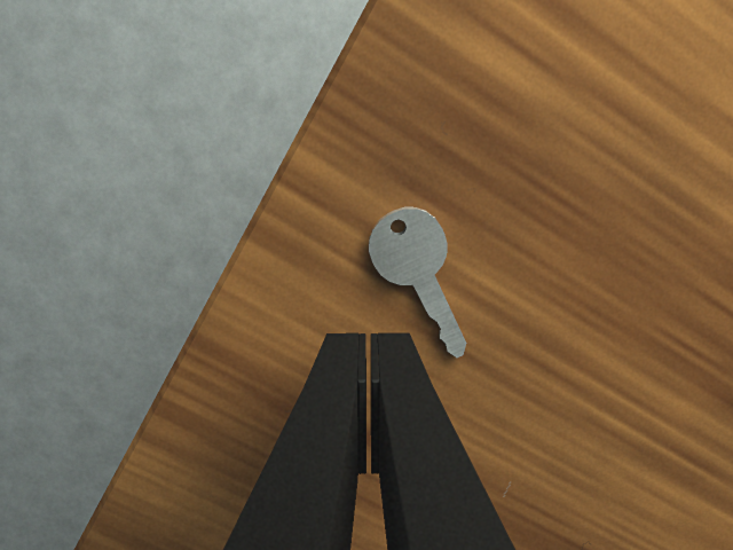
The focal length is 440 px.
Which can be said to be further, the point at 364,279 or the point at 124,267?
the point at 124,267

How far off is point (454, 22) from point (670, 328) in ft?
0.322

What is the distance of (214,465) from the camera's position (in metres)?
0.135

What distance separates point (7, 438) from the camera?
1215 millimetres

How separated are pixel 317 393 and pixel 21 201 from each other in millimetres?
1252

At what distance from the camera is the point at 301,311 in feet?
0.394

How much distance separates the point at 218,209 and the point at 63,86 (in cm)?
40.6

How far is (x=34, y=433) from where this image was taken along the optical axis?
1.211 metres

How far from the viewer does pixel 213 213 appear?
1030 millimetres

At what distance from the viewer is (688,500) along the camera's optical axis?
0.453 ft

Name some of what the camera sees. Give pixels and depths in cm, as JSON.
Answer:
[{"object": "key", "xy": [417, 265], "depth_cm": 11.3}]

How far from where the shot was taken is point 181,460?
0.442 feet

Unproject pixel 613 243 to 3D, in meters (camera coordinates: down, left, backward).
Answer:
(-0.008, -0.064, -0.114)

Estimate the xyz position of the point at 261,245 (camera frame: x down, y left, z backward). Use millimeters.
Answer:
(-8, 27, -115)

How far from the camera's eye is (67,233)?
3.430 ft

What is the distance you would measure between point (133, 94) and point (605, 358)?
1.090 metres

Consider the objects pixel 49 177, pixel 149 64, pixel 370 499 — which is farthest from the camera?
pixel 49 177

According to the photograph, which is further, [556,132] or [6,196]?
[6,196]
